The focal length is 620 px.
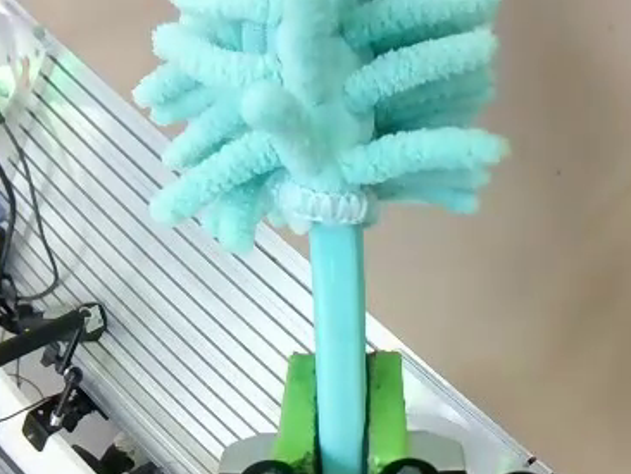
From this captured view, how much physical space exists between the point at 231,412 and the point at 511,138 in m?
0.514

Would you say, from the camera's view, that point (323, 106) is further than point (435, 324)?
No

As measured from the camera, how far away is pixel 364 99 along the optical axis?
10.2cm

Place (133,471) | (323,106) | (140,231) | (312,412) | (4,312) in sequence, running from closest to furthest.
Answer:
(323,106) < (312,412) < (140,231) < (133,471) < (4,312)

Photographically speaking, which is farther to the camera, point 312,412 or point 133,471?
point 133,471

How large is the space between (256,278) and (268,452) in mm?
588

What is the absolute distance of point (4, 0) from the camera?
0.783 meters

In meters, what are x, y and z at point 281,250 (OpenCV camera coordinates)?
(-0.036, 0.015, 0.674)

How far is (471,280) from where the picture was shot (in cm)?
44.6

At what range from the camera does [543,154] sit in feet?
1.315

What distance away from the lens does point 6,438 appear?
850 mm

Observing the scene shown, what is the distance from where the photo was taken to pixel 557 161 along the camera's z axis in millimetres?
398

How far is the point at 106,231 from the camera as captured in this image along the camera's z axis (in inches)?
31.02

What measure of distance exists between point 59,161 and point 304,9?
78.7cm

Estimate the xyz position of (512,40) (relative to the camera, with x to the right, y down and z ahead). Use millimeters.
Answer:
(132, -132, 391)

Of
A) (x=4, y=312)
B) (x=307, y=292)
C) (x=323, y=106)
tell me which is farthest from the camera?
(x=4, y=312)

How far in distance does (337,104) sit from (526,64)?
1.091ft

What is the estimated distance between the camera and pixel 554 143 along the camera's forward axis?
15.60 inches

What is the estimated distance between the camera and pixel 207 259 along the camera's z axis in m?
0.724

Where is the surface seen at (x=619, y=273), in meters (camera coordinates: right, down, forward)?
(0.209, 0.025, 0.395)

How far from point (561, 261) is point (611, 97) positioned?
4.66 inches

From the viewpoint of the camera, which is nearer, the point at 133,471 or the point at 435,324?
the point at 435,324

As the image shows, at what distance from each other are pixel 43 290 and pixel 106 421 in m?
0.217
